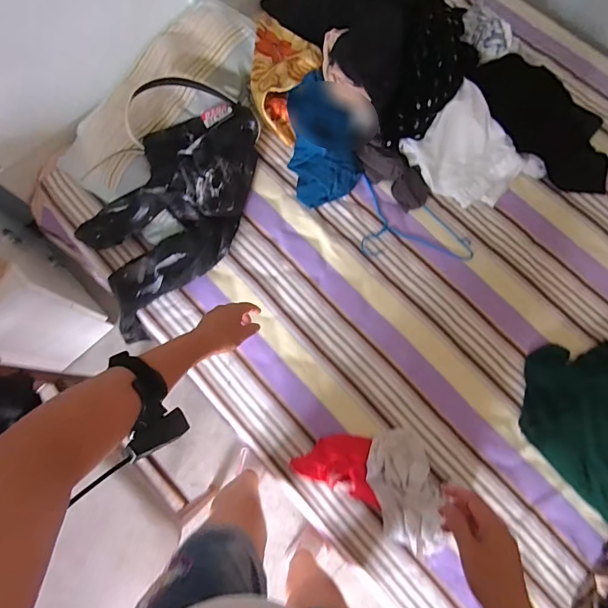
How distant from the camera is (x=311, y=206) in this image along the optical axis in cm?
100.6

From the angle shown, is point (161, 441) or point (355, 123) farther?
point (355, 123)

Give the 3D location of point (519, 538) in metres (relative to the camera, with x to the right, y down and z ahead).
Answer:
(0.453, 0.492, 0.800)

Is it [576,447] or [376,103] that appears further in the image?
[376,103]

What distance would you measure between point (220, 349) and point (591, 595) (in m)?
0.88

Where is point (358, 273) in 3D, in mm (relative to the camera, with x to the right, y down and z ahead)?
(134, -76, 938)

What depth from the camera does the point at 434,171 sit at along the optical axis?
990 mm

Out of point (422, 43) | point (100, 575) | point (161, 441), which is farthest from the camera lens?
point (422, 43)

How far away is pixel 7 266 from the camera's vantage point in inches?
35.84

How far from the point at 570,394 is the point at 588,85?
88.6 centimetres

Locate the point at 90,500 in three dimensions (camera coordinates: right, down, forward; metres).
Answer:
(-0.428, 0.394, 0.762)

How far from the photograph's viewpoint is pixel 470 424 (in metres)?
0.87

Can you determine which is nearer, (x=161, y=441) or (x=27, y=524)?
(x=27, y=524)

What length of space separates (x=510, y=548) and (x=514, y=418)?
0.52 m

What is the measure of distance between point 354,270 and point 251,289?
0.26 metres

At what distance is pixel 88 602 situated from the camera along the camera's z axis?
0.76 m

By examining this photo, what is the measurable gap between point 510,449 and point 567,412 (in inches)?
5.62

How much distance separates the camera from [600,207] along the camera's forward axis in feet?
3.27

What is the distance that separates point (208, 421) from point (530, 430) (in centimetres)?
93.2

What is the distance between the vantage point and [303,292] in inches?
37.13

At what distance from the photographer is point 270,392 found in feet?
2.90

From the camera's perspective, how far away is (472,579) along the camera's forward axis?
1.303ft

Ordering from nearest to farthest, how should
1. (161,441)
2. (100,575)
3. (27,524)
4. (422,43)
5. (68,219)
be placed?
(27,524), (161,441), (100,575), (422,43), (68,219)
